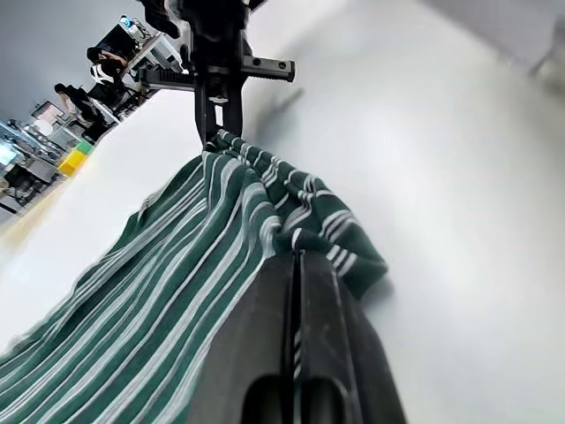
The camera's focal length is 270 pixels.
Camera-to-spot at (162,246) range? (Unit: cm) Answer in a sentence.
The photo places the spot at (162,246) at a depth of 22.9 centimeters.
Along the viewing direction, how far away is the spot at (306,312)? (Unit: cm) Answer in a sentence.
In camera coordinates, the spot at (306,312) has a depth of 6.2 centimeters.
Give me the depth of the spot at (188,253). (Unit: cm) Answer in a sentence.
The camera sees the spot at (188,253) at a depth of 19.4 centimeters.
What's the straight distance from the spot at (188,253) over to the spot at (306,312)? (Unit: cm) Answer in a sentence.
The spot at (306,312) lies at a distance from the spot at (188,253) of about 15.3 centimeters.
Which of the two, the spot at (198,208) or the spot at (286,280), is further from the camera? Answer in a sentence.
Ranking the spot at (198,208) and the spot at (286,280) by depth, the farther comes out as the spot at (198,208).
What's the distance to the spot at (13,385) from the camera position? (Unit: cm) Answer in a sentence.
The spot at (13,385) lies at roughly 19.7 centimeters from the camera.
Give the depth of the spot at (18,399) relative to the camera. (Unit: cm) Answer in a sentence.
Looking through the camera, the spot at (18,399) is about 18.3 centimeters away.
